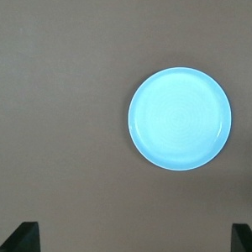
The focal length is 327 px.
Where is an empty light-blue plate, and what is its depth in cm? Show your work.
Location: (179, 119)
Edges: (128, 118), (231, 118)
Size in pixels = 231 − 128 = 103 px
Real size ≈ 18.7 cm
Distance from the camera = focal length × real size ÷ size in pixels = 327 × 18.7 ÷ 103 = 59.4 cm
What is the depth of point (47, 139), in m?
0.597
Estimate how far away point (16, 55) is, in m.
0.588
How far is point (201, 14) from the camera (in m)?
0.596
